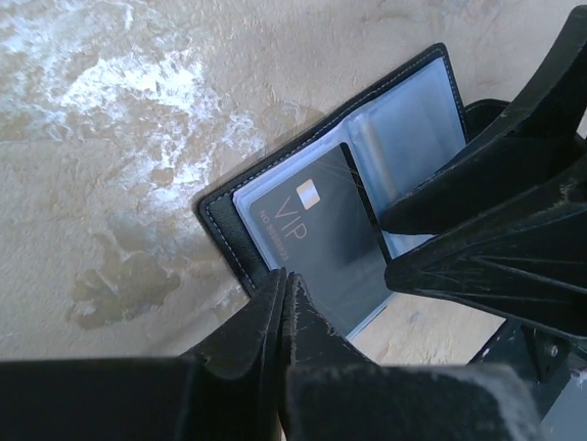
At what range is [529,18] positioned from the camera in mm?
251

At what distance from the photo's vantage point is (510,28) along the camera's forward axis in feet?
0.794

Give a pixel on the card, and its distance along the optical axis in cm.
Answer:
[322, 232], 17.6 cm

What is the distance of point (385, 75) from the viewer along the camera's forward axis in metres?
0.193

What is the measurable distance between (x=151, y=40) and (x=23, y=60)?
39 millimetres

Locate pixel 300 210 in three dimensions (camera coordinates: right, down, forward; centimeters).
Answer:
(0.3, -0.4, 16.8)

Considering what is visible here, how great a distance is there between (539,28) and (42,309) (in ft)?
1.057

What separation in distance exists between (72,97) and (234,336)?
0.094 metres

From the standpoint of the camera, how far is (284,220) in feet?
0.542

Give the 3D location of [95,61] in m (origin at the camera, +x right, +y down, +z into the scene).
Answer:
(-0.063, -0.051, 0.128)

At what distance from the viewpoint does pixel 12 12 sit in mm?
115

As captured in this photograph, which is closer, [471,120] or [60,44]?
[60,44]

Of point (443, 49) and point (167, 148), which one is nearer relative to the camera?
point (167, 148)

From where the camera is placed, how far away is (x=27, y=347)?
13.1 centimetres

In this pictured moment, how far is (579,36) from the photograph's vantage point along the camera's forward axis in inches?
5.68

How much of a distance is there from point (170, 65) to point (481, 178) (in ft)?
0.447

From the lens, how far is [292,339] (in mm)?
86

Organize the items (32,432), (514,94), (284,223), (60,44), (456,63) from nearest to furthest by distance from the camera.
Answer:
(32,432) < (60,44) < (284,223) < (456,63) < (514,94)

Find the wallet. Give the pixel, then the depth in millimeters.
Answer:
(220, 217), 154 millimeters
